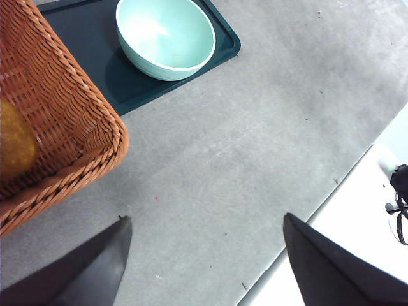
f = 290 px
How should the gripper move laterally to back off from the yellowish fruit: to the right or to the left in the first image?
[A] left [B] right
[B]
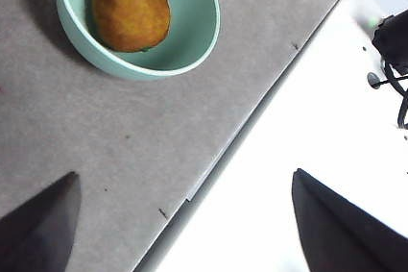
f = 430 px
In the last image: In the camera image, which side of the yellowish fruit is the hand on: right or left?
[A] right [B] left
[A]
